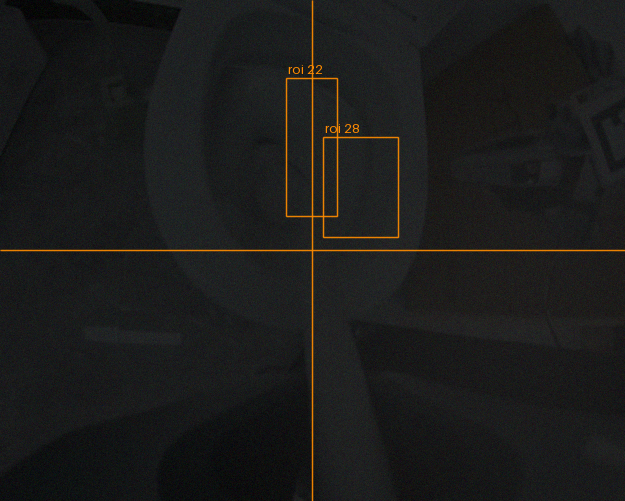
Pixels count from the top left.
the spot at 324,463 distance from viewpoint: 7.0 centimeters
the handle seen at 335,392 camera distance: 8.8 centimeters
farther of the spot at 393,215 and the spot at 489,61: the spot at 489,61
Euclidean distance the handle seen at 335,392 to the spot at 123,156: 72.7 centimeters
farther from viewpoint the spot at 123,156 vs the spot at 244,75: the spot at 123,156
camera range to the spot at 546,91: 41.7 centimeters
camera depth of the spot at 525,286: 47.9 centimeters
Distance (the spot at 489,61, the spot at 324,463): 92.5 centimeters
